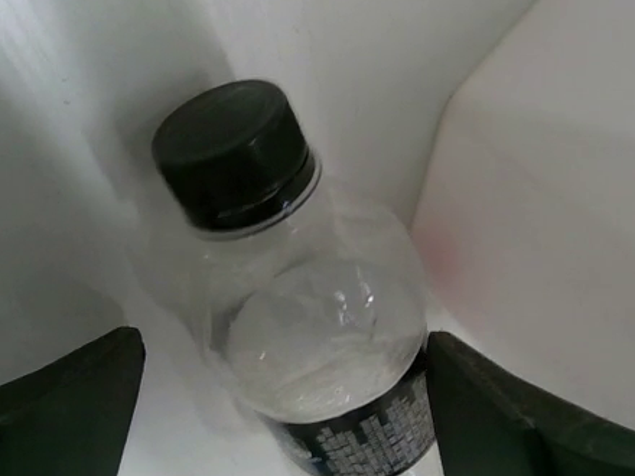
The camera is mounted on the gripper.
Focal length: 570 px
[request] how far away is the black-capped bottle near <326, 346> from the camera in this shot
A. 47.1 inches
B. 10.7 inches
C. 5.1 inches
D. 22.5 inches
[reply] C.
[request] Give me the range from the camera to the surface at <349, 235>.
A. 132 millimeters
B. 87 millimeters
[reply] A.
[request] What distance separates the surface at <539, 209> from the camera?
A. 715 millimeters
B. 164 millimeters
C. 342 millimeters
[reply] B.
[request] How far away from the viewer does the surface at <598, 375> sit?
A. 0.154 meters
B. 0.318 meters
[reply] A.
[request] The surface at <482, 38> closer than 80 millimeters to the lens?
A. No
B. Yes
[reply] A.
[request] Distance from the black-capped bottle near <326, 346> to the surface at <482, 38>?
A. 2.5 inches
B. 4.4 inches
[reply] B.
